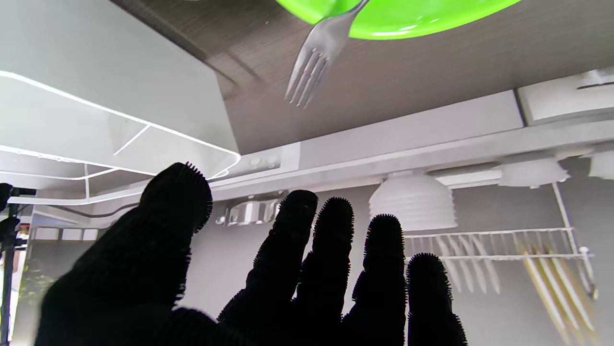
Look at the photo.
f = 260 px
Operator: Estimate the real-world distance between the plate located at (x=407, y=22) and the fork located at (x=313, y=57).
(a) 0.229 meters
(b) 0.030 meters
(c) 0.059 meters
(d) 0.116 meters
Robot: (c)
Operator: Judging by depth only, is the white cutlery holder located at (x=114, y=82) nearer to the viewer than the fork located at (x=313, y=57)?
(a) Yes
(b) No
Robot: (a)
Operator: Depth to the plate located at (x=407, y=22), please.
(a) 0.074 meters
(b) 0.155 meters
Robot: (b)
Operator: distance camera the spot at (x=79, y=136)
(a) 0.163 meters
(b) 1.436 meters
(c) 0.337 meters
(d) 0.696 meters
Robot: (a)
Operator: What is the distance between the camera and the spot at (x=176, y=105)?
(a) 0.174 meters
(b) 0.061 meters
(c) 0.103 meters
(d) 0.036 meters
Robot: (a)
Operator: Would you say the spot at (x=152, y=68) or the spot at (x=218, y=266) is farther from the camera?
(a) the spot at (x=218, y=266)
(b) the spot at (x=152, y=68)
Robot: (a)
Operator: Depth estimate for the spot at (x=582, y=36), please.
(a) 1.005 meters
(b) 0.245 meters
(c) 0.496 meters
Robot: (b)
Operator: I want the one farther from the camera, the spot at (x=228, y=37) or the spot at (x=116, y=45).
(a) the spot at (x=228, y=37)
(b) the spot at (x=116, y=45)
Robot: (a)
